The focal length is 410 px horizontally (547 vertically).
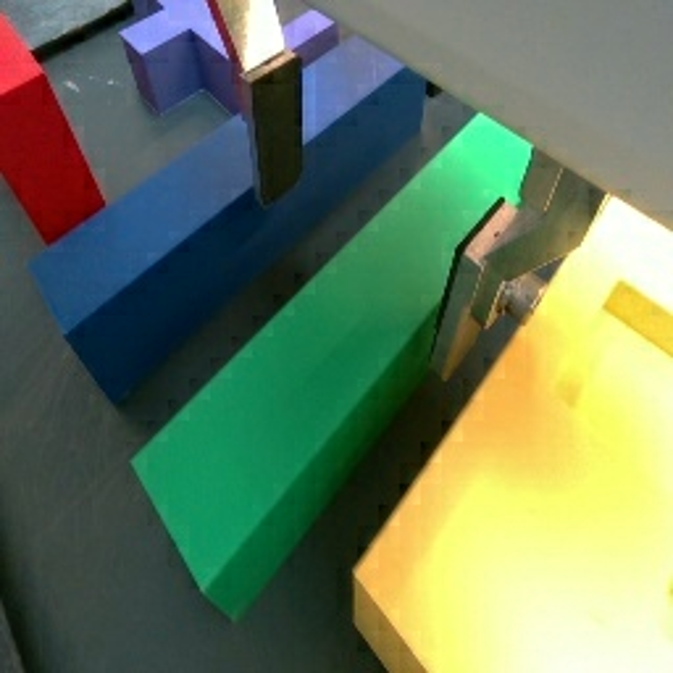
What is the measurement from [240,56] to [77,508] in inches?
5.17

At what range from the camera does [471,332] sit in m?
0.12

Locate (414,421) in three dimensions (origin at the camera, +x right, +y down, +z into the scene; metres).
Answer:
(0.033, 0.024, 0.160)

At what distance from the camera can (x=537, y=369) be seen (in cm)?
10.6

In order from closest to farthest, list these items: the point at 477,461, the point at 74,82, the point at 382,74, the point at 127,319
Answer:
1. the point at 477,461
2. the point at 127,319
3. the point at 382,74
4. the point at 74,82

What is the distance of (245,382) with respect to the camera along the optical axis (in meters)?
0.13

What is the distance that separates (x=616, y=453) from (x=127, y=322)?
157 millimetres

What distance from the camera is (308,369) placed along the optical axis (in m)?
0.13

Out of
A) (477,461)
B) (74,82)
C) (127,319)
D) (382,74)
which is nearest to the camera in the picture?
(477,461)

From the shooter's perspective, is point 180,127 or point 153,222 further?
point 180,127

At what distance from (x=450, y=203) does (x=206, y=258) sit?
0.327 feet

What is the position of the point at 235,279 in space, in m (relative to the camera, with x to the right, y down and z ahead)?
(-0.042, -0.020, 0.187)

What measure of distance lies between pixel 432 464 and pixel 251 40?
10.7cm

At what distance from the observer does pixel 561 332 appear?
0.11 metres

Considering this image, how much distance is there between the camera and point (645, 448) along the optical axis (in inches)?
4.10

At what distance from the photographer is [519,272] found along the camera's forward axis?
0.322 feet

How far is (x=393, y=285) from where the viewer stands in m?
0.14

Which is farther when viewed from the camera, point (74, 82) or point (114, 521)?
point (74, 82)

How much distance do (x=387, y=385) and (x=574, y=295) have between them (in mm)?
58

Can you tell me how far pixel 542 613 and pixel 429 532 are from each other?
24 millimetres

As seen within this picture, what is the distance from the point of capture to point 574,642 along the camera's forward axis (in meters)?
0.08

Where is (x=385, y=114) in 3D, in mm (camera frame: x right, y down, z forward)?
(29, -87, 211)
